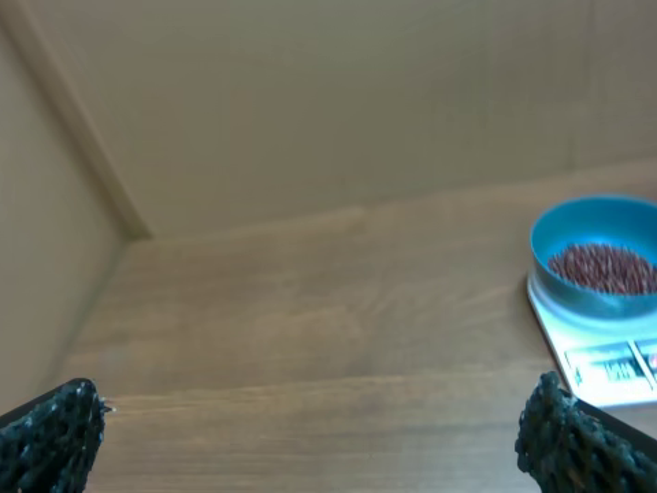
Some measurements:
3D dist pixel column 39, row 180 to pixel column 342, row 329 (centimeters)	56.4
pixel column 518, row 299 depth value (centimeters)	59.4
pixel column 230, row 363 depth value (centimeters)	61.9
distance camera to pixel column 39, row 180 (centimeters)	73.0
